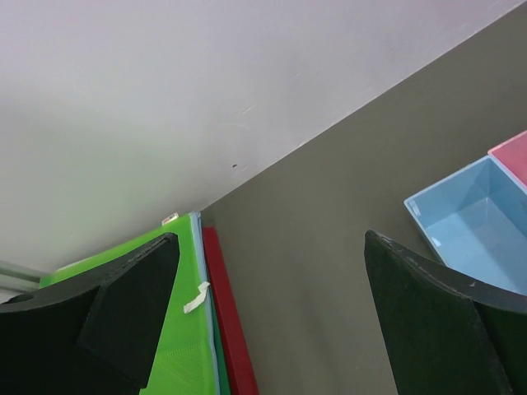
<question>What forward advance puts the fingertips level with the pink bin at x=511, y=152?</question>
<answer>11.9 cm.</answer>
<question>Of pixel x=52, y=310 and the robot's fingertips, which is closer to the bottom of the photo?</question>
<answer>Pixel x=52, y=310.</answer>
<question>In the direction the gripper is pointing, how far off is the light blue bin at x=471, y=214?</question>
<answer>10.5 cm.</answer>
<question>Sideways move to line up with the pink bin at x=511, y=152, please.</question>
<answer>20.0 cm right.</answer>
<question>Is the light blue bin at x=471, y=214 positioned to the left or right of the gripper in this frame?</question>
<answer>Right.</answer>
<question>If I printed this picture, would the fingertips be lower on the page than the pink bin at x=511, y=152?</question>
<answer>Yes.</answer>
